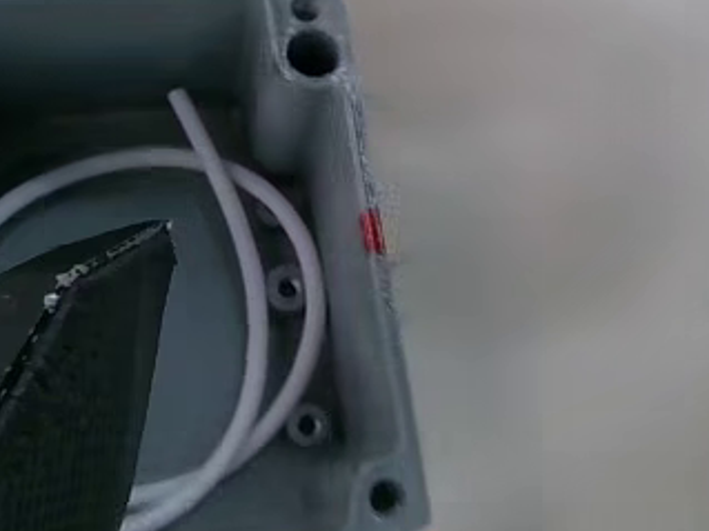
depth to the point at (12,429) = 65 millimeters
depth to the point at (336,43) = 131 millimeters
measured depth of the point at (218,401) = 154 millimeters
the point at (343,505) distance to camera = 122 millimeters
the point at (130,376) depth estimate = 88 millimeters
est. distance the point at (343,505) to the point at (65,434) = 57 millimeters
